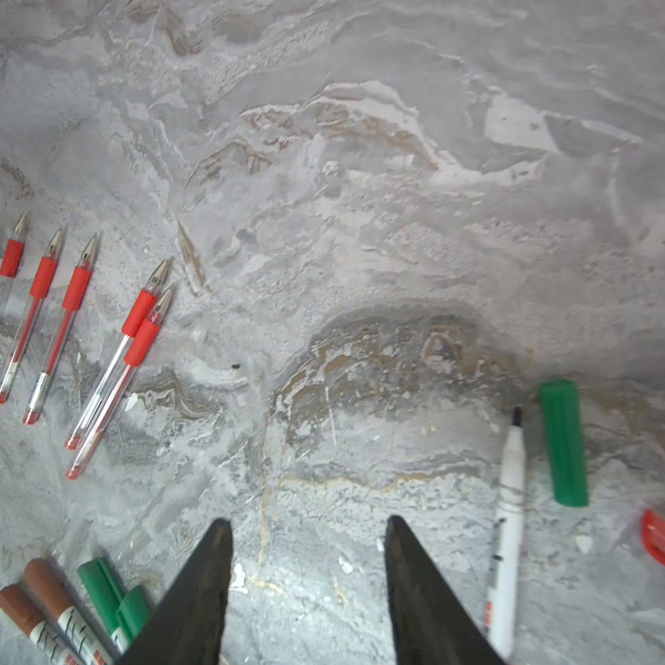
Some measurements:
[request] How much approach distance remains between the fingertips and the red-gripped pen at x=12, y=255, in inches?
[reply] 9.5 in
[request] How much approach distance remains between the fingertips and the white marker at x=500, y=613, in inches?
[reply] 0.8 in
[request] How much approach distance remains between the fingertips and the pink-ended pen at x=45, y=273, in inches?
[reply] 8.4 in
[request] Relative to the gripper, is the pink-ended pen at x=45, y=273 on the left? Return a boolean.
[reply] true
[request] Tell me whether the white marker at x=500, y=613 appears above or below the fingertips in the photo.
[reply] below
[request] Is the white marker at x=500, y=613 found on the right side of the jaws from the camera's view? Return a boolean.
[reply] true
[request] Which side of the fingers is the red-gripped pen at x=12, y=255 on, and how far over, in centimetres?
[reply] 25.5 cm left
